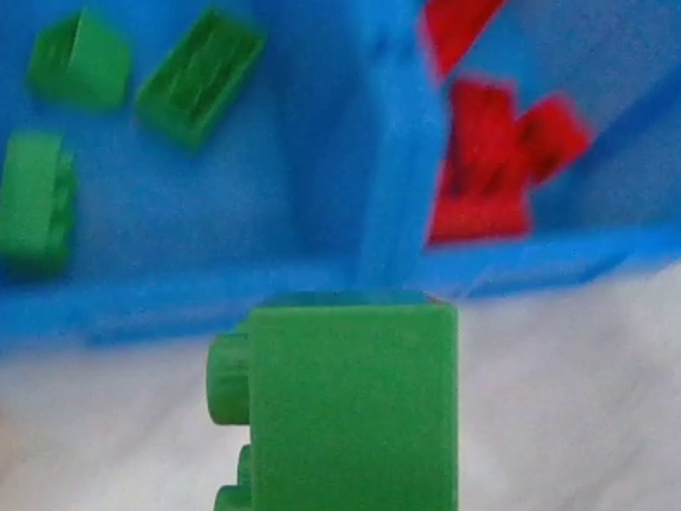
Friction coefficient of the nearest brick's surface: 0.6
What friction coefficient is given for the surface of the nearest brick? 0.6
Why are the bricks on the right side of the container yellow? They aren't yellow; they're red.
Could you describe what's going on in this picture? A toy building brick with round studs is close to the camera, just in front of a blue divided container. Green bricks lie in the left section and red ones in the right, all rather blurry. The surface underneath is pale and whitish.
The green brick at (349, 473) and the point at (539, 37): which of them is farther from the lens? the point at (539, 37)
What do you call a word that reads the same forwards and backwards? A palindrome
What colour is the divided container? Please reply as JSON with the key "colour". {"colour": "blue"}
